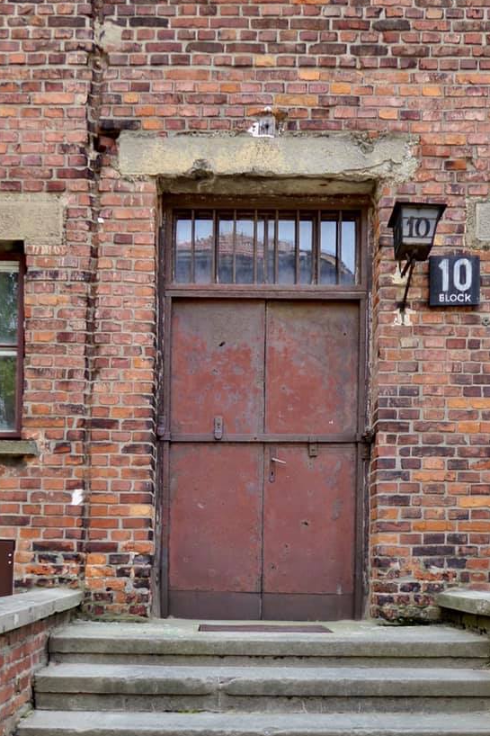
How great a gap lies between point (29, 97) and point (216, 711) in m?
4.11

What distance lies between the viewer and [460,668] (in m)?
4.79

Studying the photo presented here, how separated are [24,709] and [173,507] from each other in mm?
1872

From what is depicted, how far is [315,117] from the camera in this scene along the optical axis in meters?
5.84

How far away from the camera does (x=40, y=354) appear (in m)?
5.61

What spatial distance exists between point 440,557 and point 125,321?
2600 mm

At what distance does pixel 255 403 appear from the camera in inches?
235

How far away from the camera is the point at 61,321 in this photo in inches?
221

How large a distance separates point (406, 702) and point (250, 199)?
3.47 metres

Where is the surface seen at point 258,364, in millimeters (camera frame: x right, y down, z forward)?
(95, -22, 6008)

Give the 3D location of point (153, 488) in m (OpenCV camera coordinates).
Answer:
(-0.62, 0.81, 5.68)

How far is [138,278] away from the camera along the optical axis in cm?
571

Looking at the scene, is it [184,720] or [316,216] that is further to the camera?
[316,216]

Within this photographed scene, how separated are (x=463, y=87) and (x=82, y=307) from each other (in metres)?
3.00

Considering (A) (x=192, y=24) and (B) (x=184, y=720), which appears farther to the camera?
(A) (x=192, y=24)

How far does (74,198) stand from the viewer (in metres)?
5.72

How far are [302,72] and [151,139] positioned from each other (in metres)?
1.14

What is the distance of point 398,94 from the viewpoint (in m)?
5.85

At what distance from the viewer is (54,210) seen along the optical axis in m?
5.70

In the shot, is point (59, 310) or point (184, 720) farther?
point (59, 310)

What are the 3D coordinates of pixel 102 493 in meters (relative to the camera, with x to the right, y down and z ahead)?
(-0.94, 0.83, 5.55)
